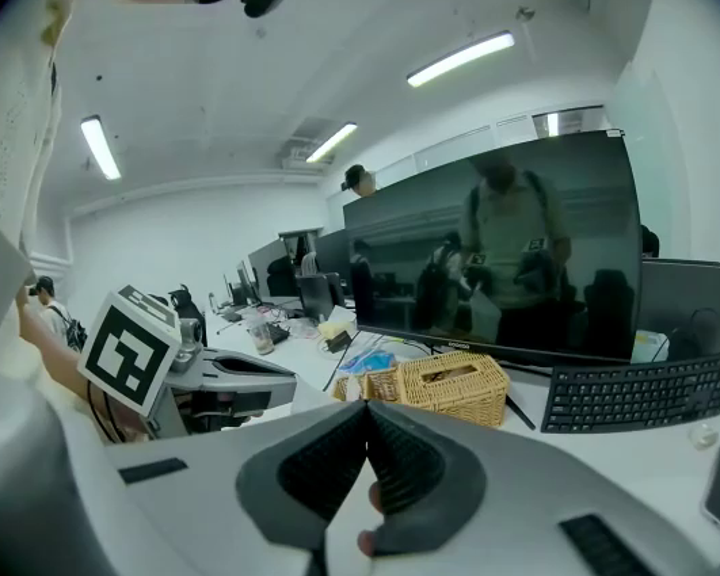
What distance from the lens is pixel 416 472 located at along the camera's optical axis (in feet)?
0.199

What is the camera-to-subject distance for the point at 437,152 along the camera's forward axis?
2.430 metres

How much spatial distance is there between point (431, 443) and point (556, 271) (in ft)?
1.102

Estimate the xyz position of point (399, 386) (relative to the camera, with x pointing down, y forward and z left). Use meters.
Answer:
(0.173, 0.331, -0.068)

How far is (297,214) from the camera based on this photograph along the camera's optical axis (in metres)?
4.076

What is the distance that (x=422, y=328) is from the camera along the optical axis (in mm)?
435

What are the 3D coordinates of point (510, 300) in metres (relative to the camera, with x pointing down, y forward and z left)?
(0.018, 0.295, -0.253)

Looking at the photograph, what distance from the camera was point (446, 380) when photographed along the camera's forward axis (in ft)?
1.015

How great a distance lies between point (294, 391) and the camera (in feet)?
0.621

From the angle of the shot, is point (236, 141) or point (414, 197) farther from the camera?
point (236, 141)

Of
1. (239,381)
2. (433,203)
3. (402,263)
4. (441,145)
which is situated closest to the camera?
(239,381)

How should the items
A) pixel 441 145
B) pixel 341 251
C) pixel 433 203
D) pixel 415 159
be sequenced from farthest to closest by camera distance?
1. pixel 415 159
2. pixel 441 145
3. pixel 341 251
4. pixel 433 203

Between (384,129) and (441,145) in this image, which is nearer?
(441,145)

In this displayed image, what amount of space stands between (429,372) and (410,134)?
334.2cm

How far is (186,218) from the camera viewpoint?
107.44 inches

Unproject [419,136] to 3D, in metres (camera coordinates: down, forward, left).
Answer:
(-2.183, 2.495, -0.823)

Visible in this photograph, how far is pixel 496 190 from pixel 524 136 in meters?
2.633

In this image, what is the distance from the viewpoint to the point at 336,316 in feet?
2.893

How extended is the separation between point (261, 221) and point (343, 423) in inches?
164.51

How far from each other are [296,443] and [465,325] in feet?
1.237

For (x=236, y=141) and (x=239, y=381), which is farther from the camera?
(x=236, y=141)

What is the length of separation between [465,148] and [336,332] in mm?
2792

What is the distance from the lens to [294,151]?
127.74 inches
